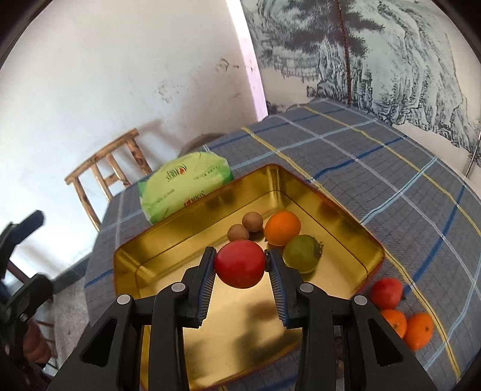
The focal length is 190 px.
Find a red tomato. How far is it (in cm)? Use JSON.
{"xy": [239, 263], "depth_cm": 10.5}
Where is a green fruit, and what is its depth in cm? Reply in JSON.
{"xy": [303, 253], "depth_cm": 15.9}
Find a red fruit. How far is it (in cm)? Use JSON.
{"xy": [386, 292], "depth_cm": 11.3}
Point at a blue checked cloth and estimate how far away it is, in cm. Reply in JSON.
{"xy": [390, 204], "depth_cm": 20.1}
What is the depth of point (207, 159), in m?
0.260
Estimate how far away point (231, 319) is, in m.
0.157
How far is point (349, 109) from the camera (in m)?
0.444
